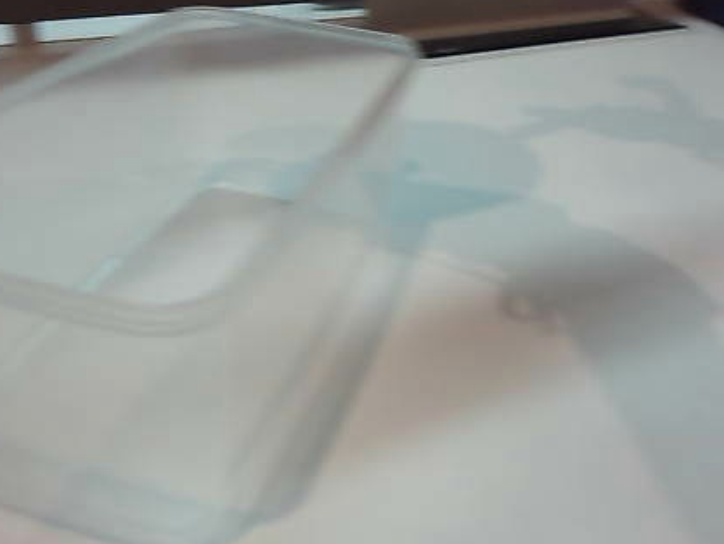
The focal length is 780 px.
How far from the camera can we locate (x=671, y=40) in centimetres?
88.3

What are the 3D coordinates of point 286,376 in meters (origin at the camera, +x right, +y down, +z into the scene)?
(-0.032, 0.045, 0.333)

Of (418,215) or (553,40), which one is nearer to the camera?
(418,215)

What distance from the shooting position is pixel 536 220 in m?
0.49

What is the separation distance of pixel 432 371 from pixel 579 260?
144 mm

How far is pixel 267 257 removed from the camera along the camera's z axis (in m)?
0.23

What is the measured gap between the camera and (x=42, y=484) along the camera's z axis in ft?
0.91

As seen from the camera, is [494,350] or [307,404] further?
[494,350]

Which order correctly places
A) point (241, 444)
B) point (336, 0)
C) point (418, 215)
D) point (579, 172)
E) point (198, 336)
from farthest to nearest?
1. point (336, 0)
2. point (579, 172)
3. point (418, 215)
4. point (241, 444)
5. point (198, 336)

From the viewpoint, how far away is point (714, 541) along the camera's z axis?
0.29 meters

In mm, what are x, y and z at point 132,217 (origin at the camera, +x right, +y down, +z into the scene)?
(-124, -29, 420)

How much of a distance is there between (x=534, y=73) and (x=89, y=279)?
50.0 cm

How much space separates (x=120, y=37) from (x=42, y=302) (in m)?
0.22

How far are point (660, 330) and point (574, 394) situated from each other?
0.259 feet

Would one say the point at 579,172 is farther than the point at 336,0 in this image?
No

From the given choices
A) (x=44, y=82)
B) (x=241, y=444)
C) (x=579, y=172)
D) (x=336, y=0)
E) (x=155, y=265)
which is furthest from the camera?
(x=336, y=0)

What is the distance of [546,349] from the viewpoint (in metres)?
0.38

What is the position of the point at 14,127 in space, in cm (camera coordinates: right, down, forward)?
(-13.7, -5.7, 30.8)

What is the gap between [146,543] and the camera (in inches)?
10.32

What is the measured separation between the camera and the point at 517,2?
885 mm

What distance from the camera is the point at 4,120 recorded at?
0.989ft

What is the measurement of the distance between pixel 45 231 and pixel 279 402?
129mm

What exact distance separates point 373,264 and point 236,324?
0.640 feet
